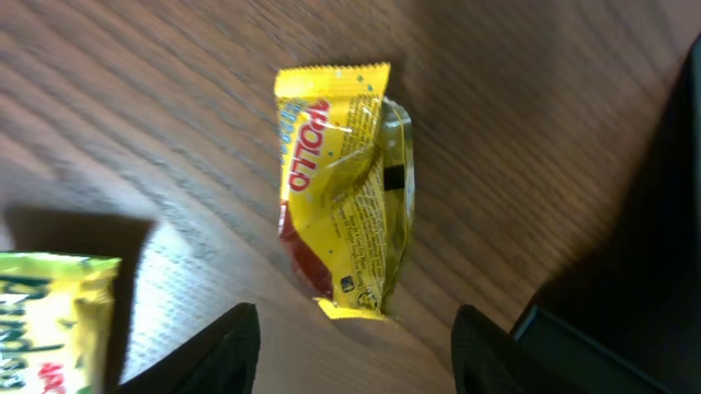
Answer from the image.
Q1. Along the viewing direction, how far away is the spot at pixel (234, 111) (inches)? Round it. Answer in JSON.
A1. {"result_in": 6}

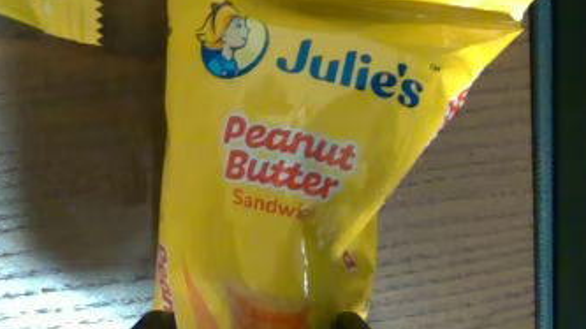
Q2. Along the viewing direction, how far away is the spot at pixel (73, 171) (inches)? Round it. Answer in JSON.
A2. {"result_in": 4}

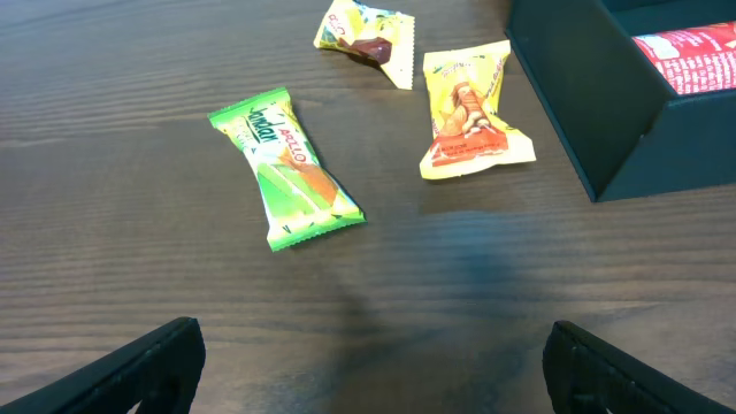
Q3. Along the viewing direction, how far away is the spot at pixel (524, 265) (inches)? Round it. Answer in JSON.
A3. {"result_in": 8}

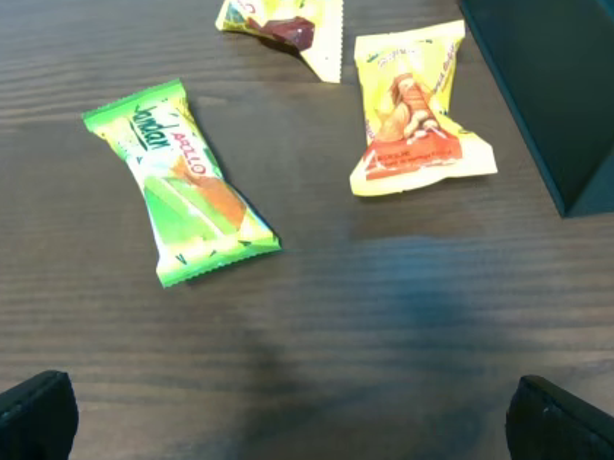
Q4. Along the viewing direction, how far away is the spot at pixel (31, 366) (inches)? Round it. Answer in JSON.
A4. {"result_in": 8}

